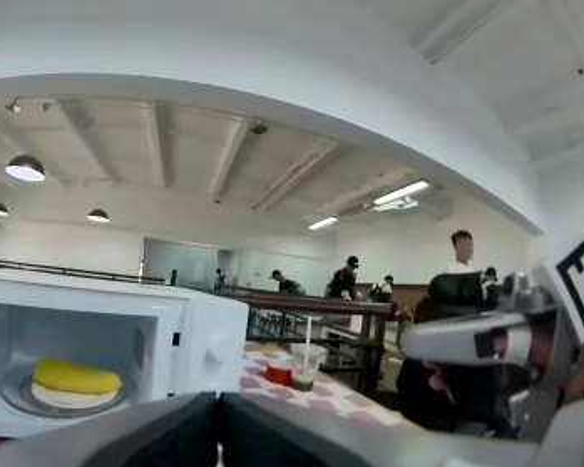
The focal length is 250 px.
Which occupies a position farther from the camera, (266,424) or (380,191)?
(380,191)

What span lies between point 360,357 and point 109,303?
1.598 meters

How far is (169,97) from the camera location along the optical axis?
4.521ft

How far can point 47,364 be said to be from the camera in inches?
9.95

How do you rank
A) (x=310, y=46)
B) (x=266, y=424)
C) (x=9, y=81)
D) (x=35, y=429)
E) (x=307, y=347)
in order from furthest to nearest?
(x=310, y=46) > (x=9, y=81) > (x=307, y=347) > (x=35, y=429) > (x=266, y=424)

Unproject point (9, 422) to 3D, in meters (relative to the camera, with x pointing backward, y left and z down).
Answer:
(-0.138, 0.364, 0.257)

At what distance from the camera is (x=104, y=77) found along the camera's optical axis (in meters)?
1.101

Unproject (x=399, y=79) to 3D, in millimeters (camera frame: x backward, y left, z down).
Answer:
(-2041, -946, -1272)

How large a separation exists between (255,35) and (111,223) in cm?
411.8

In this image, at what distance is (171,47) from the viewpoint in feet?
4.176

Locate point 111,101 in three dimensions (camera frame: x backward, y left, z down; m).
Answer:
(-2.694, 2.292, -1.930)

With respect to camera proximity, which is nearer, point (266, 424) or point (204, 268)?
point (266, 424)

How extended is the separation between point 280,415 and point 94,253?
5.096 meters

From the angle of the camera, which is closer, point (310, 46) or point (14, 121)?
point (310, 46)

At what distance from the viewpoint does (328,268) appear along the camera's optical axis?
5.546 m

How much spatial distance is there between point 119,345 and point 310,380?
1.722 feet

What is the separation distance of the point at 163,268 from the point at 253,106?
12.381 ft

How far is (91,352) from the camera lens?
41.1 cm

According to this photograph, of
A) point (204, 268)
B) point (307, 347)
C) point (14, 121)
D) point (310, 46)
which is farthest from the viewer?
point (204, 268)

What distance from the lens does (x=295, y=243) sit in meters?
5.372

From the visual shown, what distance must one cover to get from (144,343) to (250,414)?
393 mm

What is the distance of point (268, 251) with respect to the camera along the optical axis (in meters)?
5.164

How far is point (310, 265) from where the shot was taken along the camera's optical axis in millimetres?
5412
